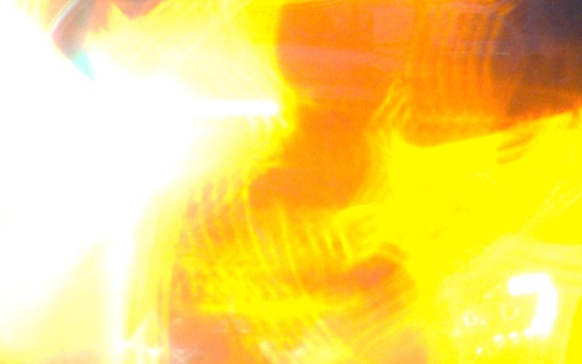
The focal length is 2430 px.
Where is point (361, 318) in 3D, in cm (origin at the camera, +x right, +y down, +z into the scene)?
(15, 29, 526)

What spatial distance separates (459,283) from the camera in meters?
5.29

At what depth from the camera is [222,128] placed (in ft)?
17.8

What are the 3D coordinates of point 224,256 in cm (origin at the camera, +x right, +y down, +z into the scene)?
(-14, 16, 523)

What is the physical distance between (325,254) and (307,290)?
9 centimetres

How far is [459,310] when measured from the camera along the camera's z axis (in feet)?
17.3

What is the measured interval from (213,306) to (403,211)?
1.54 ft

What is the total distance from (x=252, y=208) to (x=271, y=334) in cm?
27

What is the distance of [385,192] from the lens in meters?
5.32

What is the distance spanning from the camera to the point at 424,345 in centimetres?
525

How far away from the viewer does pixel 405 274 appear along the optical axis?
17.3ft

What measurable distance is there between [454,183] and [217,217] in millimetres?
536

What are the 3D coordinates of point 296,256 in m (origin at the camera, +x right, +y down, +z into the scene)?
(0.01, 0.16, 5.24)

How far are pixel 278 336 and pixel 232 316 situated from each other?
0.36 ft

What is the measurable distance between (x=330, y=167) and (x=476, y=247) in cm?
37

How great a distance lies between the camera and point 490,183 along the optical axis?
5404 mm

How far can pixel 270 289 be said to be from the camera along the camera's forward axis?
5231mm

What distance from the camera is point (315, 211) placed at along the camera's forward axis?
5.27 meters
